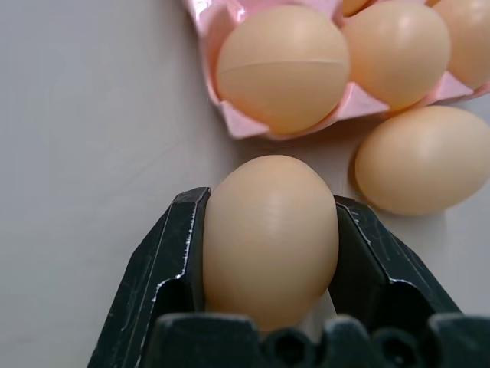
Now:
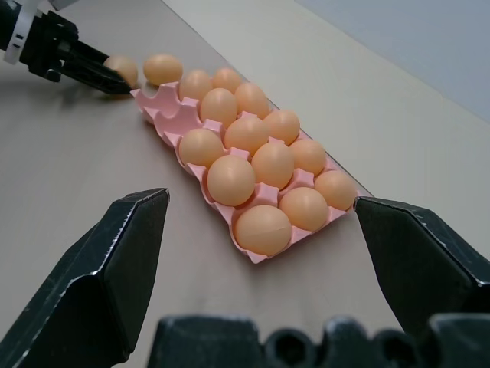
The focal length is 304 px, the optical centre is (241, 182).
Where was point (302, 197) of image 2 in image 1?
[396, 21]
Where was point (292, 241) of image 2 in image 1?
[339, 113]
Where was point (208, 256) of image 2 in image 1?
[154, 110]
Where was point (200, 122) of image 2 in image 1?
out of view
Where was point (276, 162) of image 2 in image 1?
out of view
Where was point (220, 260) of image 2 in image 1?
[175, 123]
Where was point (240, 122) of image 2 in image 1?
out of view
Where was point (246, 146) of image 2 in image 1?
out of view
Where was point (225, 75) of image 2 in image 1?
out of view
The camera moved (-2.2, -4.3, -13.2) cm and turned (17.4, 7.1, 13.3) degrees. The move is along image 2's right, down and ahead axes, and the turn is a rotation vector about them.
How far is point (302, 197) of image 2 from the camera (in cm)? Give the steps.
Match in image 1: (396, 21)
Lens distortion: small
Corrected for the turn = (396, 21) rotated by (-17.4, -7.1, -13.3) degrees = (313, 108)
Disparity in y = 108 − 197 = -89 px
Pixels from centre = 108 − 182 = -74 px
Depth = (focal length × move down − pixels from centre × move ahead) ÷ disparity = (304 × (-4.3) − (-74) × (-13.2)) ÷ (-89) = (-1307.2 − 976.8) ÷ (-89) = -2284 ÷ (-89) = 25.7 cm
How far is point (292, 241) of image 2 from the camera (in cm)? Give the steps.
Match in image 1: (339, 113)
Lens distortion: small
Corrected for the turn = (339, 113) rotated by (-17.4, -7.1, -13.3) degrees = (290, 191)
Disparity in y = 191 − 241 = -50 px
Pixels from centre = 191 − 182 = 9 px
Depth = (focal length × move down − pixels from centre × move ahead) ÷ disparity = (304 × (-4.3) − 9 × (-13.2)) ÷ (-50) = (-1307.2 − (-118.8)) ÷ (-50) = -1188.4 ÷ (-50) = 23.8 cm
